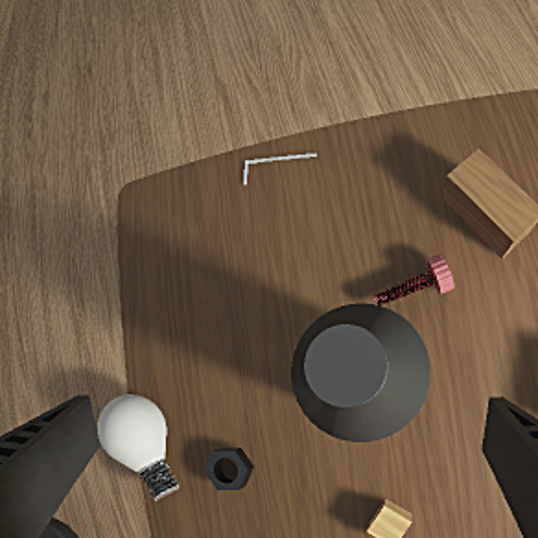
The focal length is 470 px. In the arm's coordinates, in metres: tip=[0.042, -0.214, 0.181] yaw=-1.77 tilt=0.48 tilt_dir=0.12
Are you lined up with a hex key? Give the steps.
Hex key: at (273, 159)
Going straight down, the gripper lands at: (338, 413)
Gap right in the image: about -0.078 m
Gap up in the image: about 0.212 m
Image right, in the arm's axes = (cos(yaw), sin(yaw)) = (cos(-1.77), sin(-1.77)) = (-0.198, -0.980)
Image up, in the arm's axes = (-sin(yaw), cos(yaw)) = (0.980, -0.198)
Move = gap right * image right + gap up * image up = -0.078 * (-0.198, -0.980) + 0.212 * (0.980, -0.198) = (0.223, 0.034) m
Target = tip + move = (0.042, -0.214) + (0.223, 0.034) = (0.265, -0.180) m
Distance to move = sqrt(0.223^2 + 0.034^2) = 0.226 m
Lined up (within 0.02 m)? 0.226 >= 0.02, so no
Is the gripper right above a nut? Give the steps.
Nut: at (220, 474)
Going straight down, the gripper lands at: (338, 413)
Gap right in the image: about -0.118 m
Gap up in the image: about -0.059 m
Image right, in the arm's axes = (cos(yaw), sin(yaw)) = (cos(-1.77), sin(-1.77)) = (-0.198, -0.980)
Image up, in the arm's axes = (-sin(yaw), cos(yaw)) = (0.980, -0.198)
Move = gap right * image right + gap up * image up = -0.118 * (-0.198, -0.980) + (-0.059) * (0.980, -0.198) = (-0.034, 0.127) m
Target = tip + move = (0.042, -0.214) + (-0.034, 0.127) = (0.008, -0.087) m
Distance to move = sqrt((-0.034)^2 + 0.127^2) = 0.131 m
Lined up (within 0.02 m)? 0.131 >= 0.02, so no
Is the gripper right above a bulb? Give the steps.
Bulb: at (137, 441)
Going straight down, the gripper lands at: (338, 413)
Gap right in the image: about -0.169 m
Gap up in the image: about -0.032 m
Image right, in the arm's axes = (cos(yaw), sin(yaw)) = (cos(-1.77), sin(-1.77)) = (-0.198, -0.980)
Image up, in the arm's axes = (-sin(yaw), cos(yaw)) = (0.980, -0.198)
Move = gap right * image right + gap up * image up = -0.169 * (-0.198, -0.980) + (-0.032) * (0.980, -0.198) = (0.002, 0.172) m
Target = tip + move = (0.042, -0.214) + (0.002, 0.172) = (0.044, -0.042) m
Distance to move = sqrt(0.002^2 + 0.172^2) = 0.172 m
Lined up (within 0.02 m)? 0.172 >= 0.02, so no
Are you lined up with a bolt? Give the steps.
Bolt: at (433, 277)
Going straight down, the gripper lands at: (338, 413)
Gap right in the image: about 0.053 m
Gap up in the image: about 0.092 m
Image right, in the arm's axes = (cos(yaw), sin(yaw)) = (cos(-1.77), sin(-1.77)) = (-0.198, -0.980)
Image up, in the arm's axes = (-sin(yaw), cos(yaw)) = (0.980, -0.198)
Move = gap right * image right + gap up * image up = 0.053 * (-0.198, -0.980) + 0.092 * (0.980, -0.198) = (0.080, -0.070) m
Target = tip + move = (0.042, -0.214) + (0.080, -0.070) = (0.122, -0.284) m
Distance to move = sqrt(0.080^2 + (-0.070)^2) = 0.106 m
Lined up (within 0.02 m)? 0.106 >= 0.02, so no
